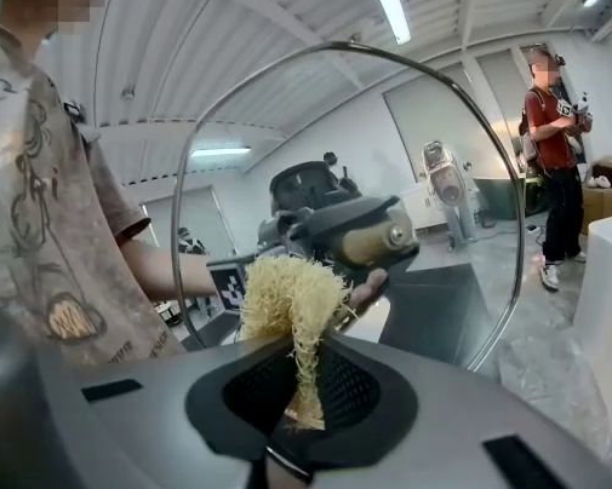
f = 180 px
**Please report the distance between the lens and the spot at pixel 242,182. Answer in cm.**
483.1 cm.

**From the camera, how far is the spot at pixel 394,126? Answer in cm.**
260.3 cm.

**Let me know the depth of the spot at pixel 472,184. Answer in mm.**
2145 mm.

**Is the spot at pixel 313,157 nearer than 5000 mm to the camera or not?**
Yes.

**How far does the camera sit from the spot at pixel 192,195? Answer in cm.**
399.9 cm.

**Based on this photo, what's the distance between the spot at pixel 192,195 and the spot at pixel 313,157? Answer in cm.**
302.3 cm.

